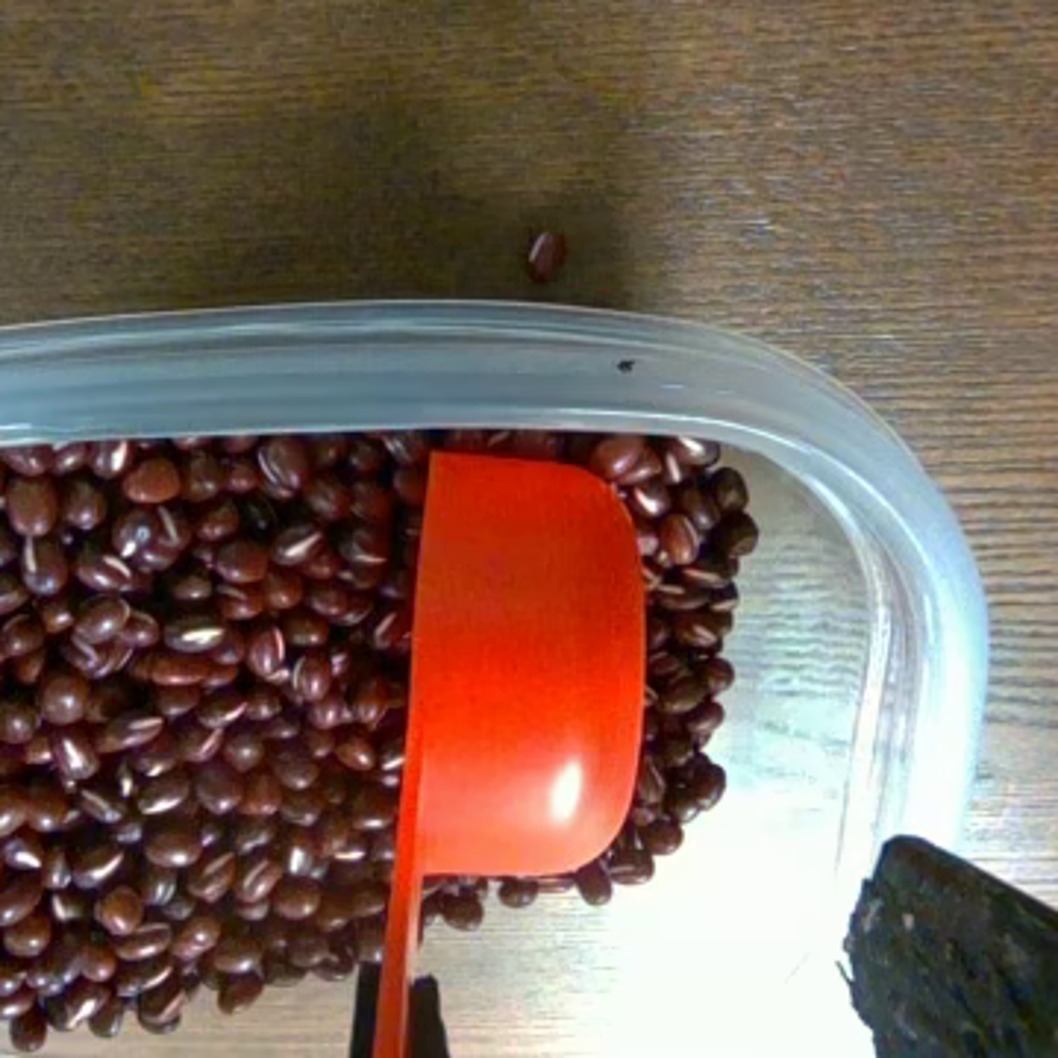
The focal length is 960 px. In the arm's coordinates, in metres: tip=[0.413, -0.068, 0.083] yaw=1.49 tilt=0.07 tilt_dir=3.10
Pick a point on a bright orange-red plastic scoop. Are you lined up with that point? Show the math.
Bright orange-red plastic scoop: pixel (530, 589)
Spot straight below the gripper: (415, 765)
Gap right in the image ~ 0.013 m
Gap up in the image ~ 0.019 m
Image right, in the arm's axes = (cos(yaw), sin(yaw)) = (cos(1.49), sin(1.49)) = (0.081, 0.997)
Image up, in the arm's axes = (-sin(yaw), cos(yaw)) = (-0.997, 0.081)
Move = gap right * image right + gap up * image up = 0.013 * (0.081, 0.997) + 0.019 * (-0.997, 0.081) = (-0.018, 0.014) m
New position = tip + move = (0.413, -0.068) + (-0.018, 0.014) = (0.395, -0.054) m
Distance to move = sqrt((-0.018)**2 + 0.014**2) = 0.023 m
Lined up (within 0.02 m)? 0.023 >= 0.02, so no
